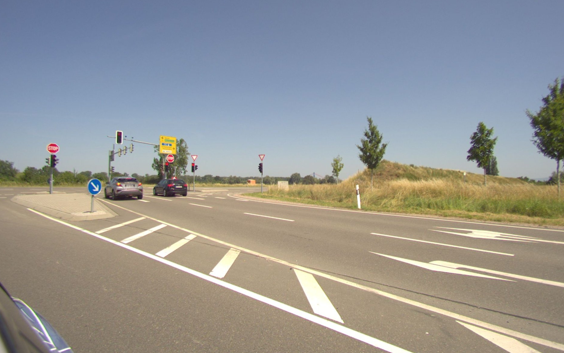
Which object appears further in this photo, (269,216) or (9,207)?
(9,207)

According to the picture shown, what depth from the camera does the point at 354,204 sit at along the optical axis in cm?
1717

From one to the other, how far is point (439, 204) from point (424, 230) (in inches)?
284

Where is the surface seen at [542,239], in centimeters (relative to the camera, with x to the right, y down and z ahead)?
(589, 138, 689)

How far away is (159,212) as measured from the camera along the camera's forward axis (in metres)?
12.9

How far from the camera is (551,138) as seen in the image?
1387 centimetres

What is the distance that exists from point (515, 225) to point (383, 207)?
5.90m

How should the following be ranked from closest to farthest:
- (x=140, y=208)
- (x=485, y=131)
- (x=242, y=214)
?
(x=242, y=214)
(x=140, y=208)
(x=485, y=131)

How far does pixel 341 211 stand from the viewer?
1286cm

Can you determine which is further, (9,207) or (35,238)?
(9,207)

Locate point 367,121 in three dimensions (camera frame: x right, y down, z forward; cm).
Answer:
(629, -392, 2205)

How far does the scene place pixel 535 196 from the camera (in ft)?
40.2

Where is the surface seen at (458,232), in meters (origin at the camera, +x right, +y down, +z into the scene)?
(4.51, 1.40, 7.77)

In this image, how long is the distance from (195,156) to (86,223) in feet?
93.0

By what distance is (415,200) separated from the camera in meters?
15.5

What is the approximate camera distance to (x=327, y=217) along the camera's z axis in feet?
36.5

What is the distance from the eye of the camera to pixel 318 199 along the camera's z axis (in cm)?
2055

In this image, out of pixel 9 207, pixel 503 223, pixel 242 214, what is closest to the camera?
pixel 503 223

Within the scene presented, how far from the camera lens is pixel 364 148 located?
22.3 meters

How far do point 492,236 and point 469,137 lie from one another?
21251mm

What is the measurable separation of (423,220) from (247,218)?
5.94 meters

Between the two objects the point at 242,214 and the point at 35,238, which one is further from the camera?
the point at 242,214

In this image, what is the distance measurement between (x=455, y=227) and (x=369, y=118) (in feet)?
48.3
